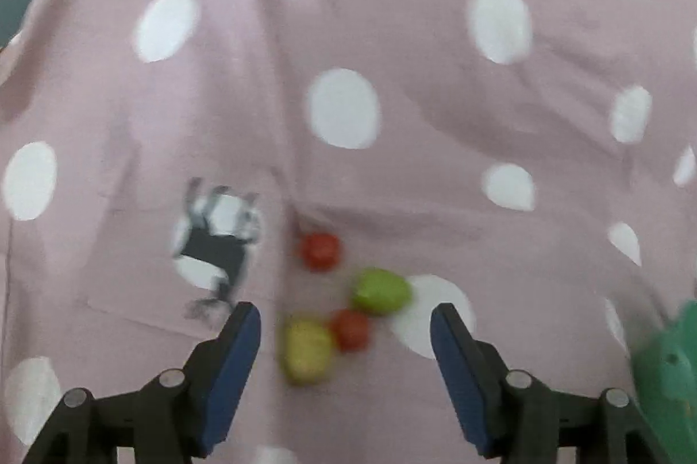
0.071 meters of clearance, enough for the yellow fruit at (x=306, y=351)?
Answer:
yes
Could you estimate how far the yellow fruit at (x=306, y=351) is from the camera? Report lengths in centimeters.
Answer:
about 18.7 centimeters
